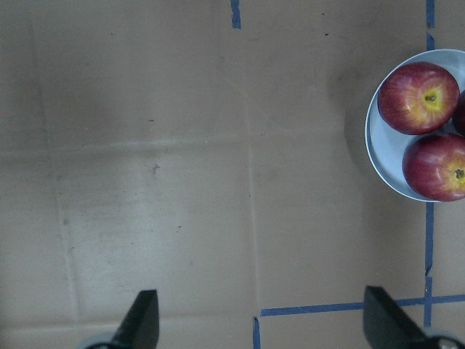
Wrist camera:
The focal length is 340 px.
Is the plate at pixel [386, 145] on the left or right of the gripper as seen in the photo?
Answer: Hmm, right.
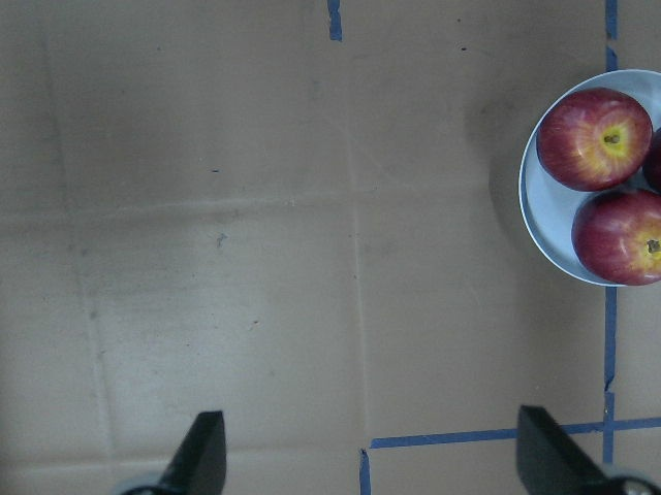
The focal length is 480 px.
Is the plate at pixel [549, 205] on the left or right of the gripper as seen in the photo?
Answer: Hmm, right.
